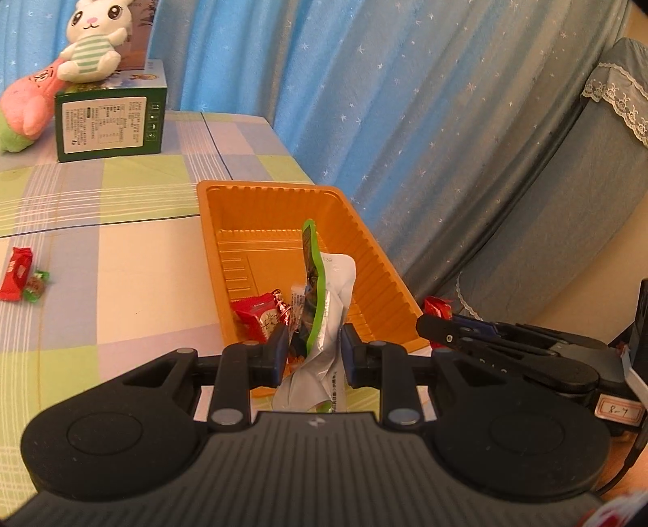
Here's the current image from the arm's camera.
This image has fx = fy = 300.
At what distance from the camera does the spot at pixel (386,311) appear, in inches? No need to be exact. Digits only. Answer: 14
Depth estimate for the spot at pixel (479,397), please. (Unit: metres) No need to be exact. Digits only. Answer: 0.06
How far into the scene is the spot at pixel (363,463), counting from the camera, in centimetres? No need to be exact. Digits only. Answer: 5
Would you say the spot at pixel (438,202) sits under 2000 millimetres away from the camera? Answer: yes
